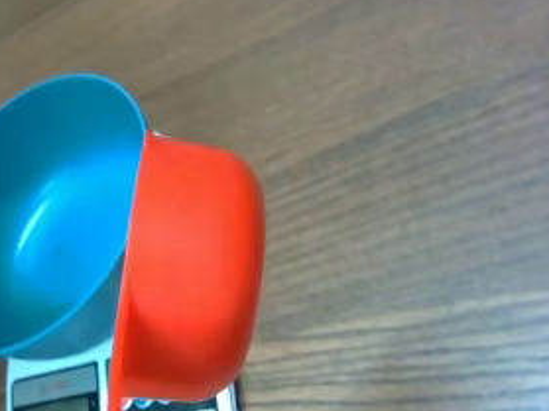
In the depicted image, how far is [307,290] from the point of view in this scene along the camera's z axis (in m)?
0.36

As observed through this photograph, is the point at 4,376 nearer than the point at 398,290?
No

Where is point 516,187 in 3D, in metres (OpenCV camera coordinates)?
(0.114, -0.007, 0.342)

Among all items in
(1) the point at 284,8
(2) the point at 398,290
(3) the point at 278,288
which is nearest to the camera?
(2) the point at 398,290

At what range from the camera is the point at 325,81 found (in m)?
0.42

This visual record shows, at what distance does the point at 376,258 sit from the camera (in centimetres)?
35.0

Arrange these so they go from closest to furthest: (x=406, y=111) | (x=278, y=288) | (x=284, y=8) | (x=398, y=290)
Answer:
(x=398, y=290) → (x=278, y=288) → (x=406, y=111) → (x=284, y=8)

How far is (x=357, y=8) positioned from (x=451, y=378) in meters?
0.24

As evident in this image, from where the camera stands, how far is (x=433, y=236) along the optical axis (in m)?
0.34

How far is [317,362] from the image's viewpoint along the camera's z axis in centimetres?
33.4

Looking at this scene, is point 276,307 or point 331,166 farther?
point 331,166

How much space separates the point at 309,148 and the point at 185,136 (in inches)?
3.70

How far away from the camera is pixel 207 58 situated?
1.559ft

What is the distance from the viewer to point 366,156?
0.38 metres

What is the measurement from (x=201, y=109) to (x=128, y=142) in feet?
0.27

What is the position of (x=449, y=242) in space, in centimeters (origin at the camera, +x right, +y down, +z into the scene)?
(8.4, 1.9, 34.1)

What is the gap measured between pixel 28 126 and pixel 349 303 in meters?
0.22

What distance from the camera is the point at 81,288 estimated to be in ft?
1.20

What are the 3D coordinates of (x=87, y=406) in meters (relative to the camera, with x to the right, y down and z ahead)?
(-0.107, 0.116, 0.349)

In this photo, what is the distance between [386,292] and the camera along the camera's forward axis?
13.37 inches

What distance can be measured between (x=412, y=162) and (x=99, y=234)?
182mm

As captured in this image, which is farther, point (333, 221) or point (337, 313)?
point (333, 221)
